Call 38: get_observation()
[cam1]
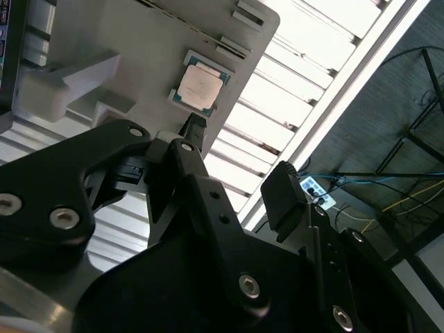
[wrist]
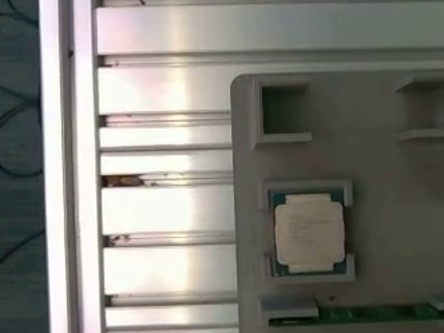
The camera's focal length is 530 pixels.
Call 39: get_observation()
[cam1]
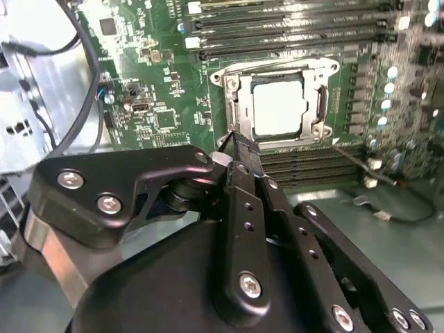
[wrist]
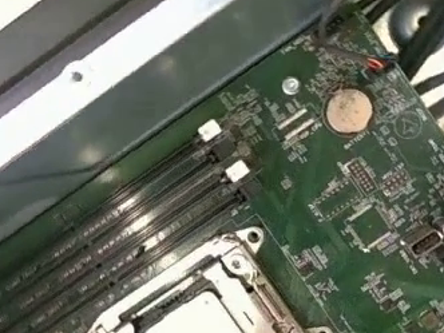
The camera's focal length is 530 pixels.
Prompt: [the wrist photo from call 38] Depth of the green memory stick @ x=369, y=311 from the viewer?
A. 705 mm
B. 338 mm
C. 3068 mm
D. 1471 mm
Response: B

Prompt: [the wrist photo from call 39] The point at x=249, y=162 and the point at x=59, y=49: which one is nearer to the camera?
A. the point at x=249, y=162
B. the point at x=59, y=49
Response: B

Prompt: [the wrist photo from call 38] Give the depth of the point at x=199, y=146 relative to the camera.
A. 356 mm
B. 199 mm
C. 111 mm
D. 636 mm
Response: A

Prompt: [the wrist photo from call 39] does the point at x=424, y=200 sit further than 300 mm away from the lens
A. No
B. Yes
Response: A

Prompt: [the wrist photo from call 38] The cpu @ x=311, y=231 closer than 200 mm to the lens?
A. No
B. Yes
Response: A

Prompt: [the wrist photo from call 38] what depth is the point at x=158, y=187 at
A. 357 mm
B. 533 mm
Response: A

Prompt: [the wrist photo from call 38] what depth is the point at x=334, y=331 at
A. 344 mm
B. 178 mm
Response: A

